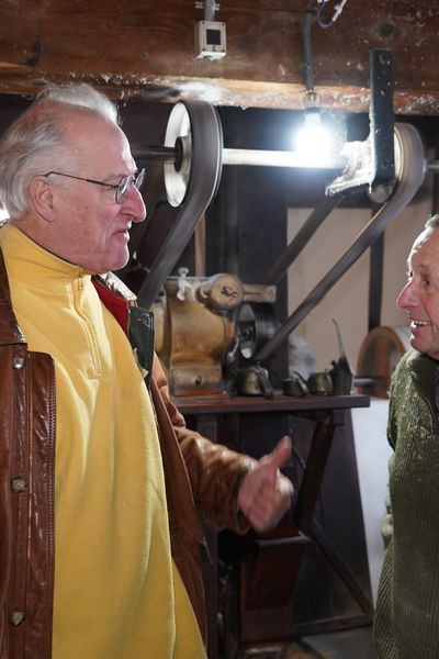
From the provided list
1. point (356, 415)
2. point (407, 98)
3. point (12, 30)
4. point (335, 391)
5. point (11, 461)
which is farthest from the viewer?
point (356, 415)

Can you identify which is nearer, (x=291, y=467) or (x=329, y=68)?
(x=329, y=68)

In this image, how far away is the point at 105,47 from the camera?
2.68 metres

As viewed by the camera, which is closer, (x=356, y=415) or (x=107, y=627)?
(x=107, y=627)

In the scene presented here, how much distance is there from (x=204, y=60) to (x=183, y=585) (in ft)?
5.37

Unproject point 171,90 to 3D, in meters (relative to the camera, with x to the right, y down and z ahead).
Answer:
(-0.16, -0.79, 2.88)

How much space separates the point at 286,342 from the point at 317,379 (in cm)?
62

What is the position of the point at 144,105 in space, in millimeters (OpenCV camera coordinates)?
(-319, -949, 3668)

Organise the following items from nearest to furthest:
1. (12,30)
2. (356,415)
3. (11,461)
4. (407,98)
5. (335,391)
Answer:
(11,461) < (12,30) < (407,98) < (335,391) < (356,415)

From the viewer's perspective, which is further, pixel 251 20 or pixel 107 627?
pixel 251 20

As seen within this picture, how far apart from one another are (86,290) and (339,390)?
1.87 meters

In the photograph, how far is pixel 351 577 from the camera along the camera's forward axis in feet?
14.3

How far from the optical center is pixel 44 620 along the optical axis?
169 cm

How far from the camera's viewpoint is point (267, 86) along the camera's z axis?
2.87m

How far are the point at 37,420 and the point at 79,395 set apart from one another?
0.14m

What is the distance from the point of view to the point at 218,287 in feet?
11.6

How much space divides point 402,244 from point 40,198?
13.8ft

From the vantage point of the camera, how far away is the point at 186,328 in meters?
3.53

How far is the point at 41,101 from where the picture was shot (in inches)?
78.5

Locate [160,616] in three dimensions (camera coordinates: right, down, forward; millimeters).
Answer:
(-129, 632, 1902)

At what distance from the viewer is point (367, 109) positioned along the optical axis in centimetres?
318

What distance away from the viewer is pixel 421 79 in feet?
9.86

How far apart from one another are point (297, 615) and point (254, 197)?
213 centimetres
